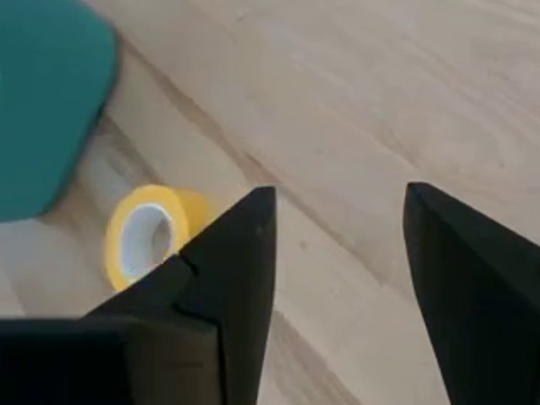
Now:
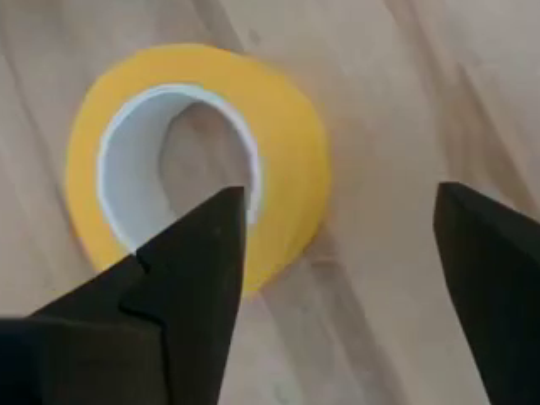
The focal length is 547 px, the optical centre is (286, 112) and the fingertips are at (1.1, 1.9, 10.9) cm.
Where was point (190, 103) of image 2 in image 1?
[159, 219]
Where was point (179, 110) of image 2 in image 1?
[156, 224]
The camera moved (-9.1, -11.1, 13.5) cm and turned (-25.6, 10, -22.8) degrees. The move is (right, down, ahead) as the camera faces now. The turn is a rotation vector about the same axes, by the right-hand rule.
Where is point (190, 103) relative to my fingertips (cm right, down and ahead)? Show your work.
In image 1: (159, 219)
Lens distortion: small
Without the rotation = (159, 219) rotated by (25.6, -10, 22.8) degrees = (63, -110)
Parallax in y = -110 - 103 = -213 px
Pixels from centre = -110 - 112 = -222 px
Depth = (focal length * move down - pixels from centre * move ahead) / parallax = (547 * (-11.1) - (-222) * 13.5) / (-213) = (-6071.7 - (-2997)) / (-213) = -3074.7 / (-213) = 14.4 cm
Right of the camera = (x - centre x) * depth / focal length = (190 - 286) * 14.4 / 547 = -2.5 cm
Down from the camera = (y - centre y) * depth / focal length = (103 - 112) * 14.4 / 547 = -0.2 cm
Offset = (right, down, depth) - fingertips = (-2.5, -0.2, 14.4) - (1.1, 1.9, 10.9) = (-3.6, -2.1, 3.5) cm
Between the fingers? no
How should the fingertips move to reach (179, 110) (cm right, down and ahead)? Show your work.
In image 1: (156, 224)
Lens distortion: small
Without the rotation = (156, 224) rotated by (25.6, -10, 22.8) degrees = (59, -106)
Parallax in y = -106 - 110 = -216 px
Pixels from centre = -106 - 112 = -218 px
Depth = (focal length * move down - pixels from centre * move ahead) / parallax = (547 * (-11.1) - (-218) * 13.5) / (-216) = (-6071.7 - (-2943)) / (-216) = -3128.7 / (-216) = 14.5 cm
Right of the camera = (x - centre x) * depth / focal length = (179 - 286) * 14.5 / 547 = -2.8 cm
Down from the camera = (y - centre y) * depth / focal length = (110 - 112) * 14.5 / 547 = -0.1 cm
Offset = (right, down, depth) - fingertips = (-2.8, -0.1, 14.5) - (1.1, 1.9, 10.9) = (-3.9, -2.0, 3.6) cm
Between the fingers? no
